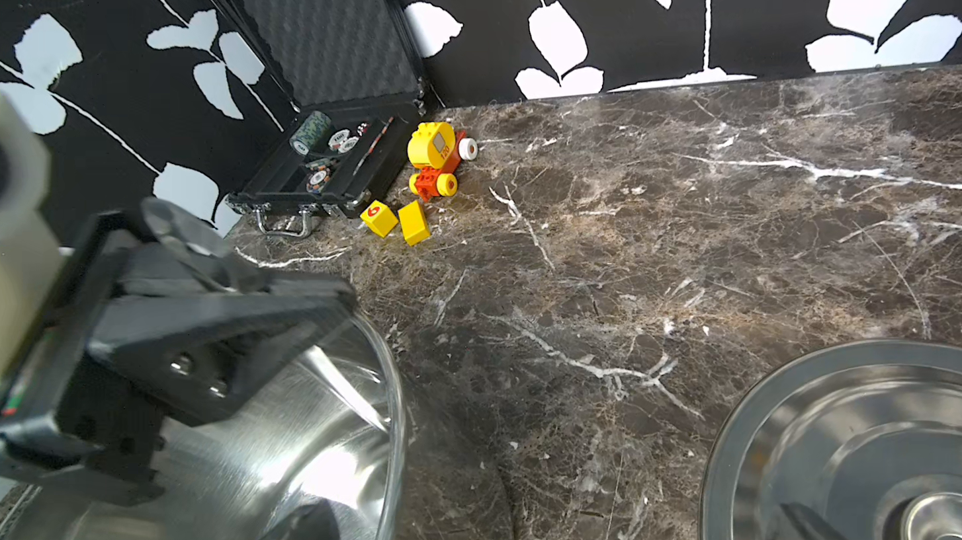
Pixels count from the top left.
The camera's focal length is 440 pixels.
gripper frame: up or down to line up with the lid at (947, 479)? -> down
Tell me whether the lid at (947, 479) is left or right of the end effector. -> right
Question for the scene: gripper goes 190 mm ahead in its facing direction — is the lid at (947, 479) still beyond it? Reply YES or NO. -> NO
